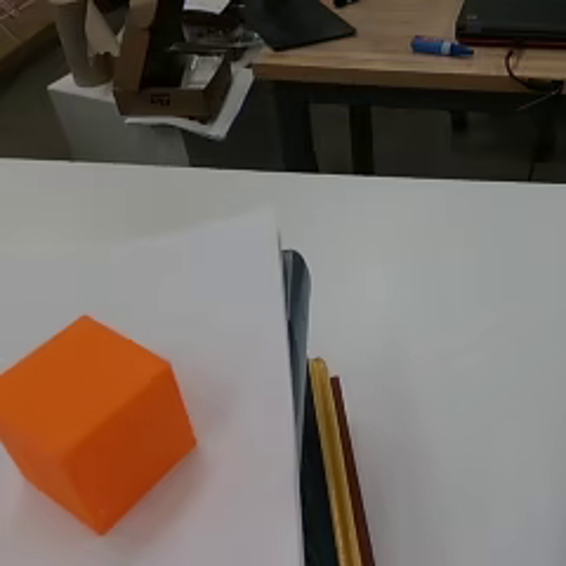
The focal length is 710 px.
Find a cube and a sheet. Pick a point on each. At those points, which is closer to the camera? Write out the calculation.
Cube: at (93, 418), depth ≈ 24.8 cm
Sheet: at (222, 354), depth ≈ 32.7 cm
Comparison: 24.8 < 32.7
Closer to the camera: cube
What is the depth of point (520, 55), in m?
1.224
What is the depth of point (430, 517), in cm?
45.8
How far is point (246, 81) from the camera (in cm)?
166.2
